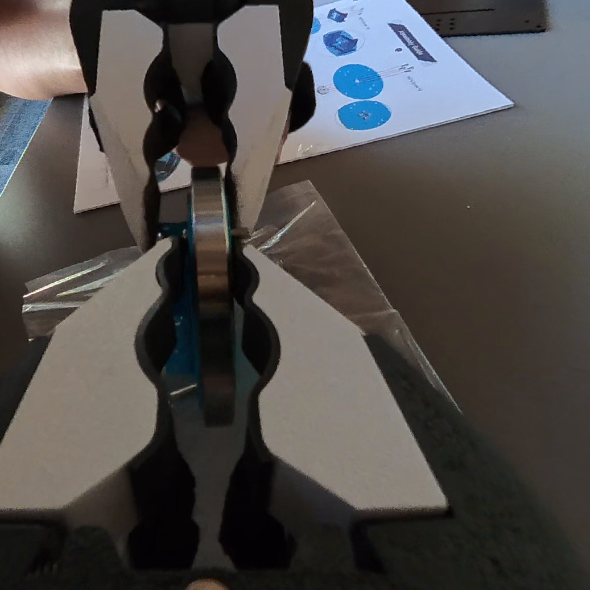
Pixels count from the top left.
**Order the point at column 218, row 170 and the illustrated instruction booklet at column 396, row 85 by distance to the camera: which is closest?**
the point at column 218, row 170

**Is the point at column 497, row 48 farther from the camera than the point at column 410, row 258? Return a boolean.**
true

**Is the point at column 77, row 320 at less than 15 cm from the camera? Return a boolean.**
true

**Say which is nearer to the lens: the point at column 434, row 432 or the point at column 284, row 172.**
the point at column 434, row 432

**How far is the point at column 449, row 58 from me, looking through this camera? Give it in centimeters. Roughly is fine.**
36 cm

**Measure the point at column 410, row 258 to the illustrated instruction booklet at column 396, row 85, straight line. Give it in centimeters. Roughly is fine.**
17 cm

